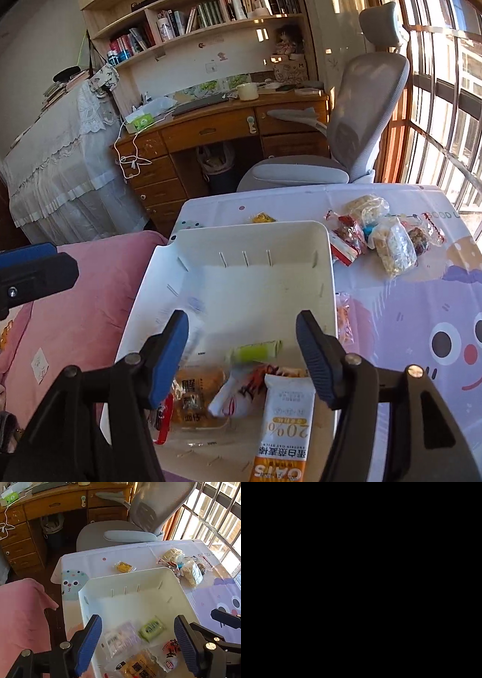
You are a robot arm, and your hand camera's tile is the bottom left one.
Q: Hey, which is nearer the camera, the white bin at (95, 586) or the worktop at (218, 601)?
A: the white bin
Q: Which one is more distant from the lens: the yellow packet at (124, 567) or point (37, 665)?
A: the yellow packet at (124, 567)
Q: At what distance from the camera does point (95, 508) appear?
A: approximately 99.5 cm
